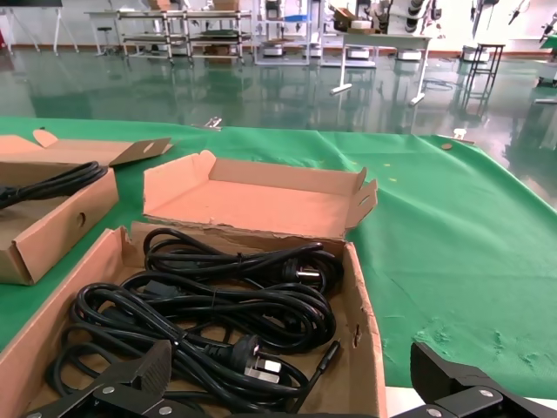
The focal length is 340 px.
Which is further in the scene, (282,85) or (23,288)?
(282,85)

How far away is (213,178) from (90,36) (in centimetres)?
614.4

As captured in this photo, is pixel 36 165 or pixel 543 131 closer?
pixel 36 165

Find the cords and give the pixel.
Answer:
[227,297]

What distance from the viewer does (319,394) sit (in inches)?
9.67

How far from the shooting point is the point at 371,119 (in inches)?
116.15

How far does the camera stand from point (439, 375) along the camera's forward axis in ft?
0.38

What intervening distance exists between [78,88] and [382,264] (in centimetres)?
448.5

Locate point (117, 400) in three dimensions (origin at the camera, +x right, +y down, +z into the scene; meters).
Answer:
(-0.046, 0.053, 0.094)

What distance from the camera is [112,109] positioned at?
3287mm

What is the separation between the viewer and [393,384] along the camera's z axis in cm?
25.2

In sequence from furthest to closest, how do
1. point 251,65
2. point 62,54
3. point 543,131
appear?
1. point 62,54
2. point 251,65
3. point 543,131

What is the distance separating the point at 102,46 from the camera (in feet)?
17.27

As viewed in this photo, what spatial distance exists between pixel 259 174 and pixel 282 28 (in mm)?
4732

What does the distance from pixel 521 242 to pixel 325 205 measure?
0.778 ft

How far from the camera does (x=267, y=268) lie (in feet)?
1.03

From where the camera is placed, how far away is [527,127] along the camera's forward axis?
2.80 metres

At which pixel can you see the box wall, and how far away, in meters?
(370, 340), 0.238 meters

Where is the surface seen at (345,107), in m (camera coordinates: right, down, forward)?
(0.613, -0.977, 3.223)
